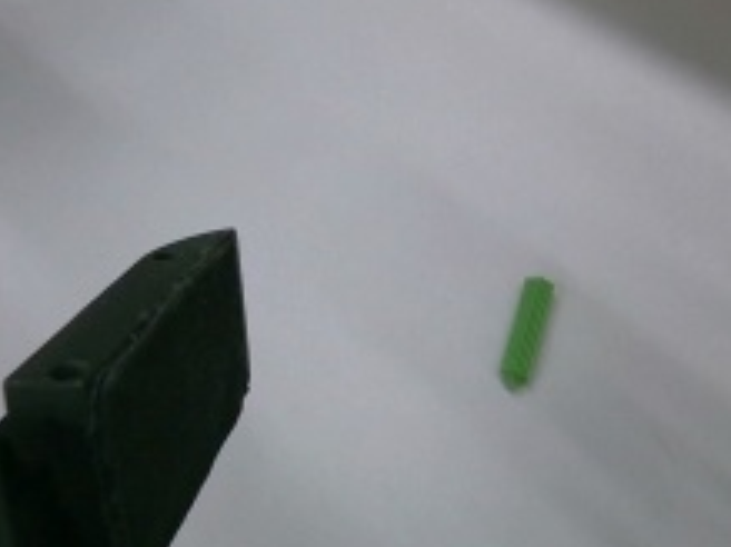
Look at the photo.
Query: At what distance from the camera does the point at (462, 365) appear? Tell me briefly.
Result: Depth: 16.4 cm.
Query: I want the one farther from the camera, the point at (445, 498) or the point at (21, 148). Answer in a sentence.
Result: The point at (21, 148) is further.
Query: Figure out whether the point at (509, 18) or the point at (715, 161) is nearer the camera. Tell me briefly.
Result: Looks like the point at (715, 161).
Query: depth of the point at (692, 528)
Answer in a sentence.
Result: It's roughly 13.9 cm from the lens.
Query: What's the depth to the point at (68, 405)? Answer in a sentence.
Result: That's 6.7 cm.
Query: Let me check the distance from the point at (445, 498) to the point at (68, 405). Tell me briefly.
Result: About 10.1 cm, straight-line.
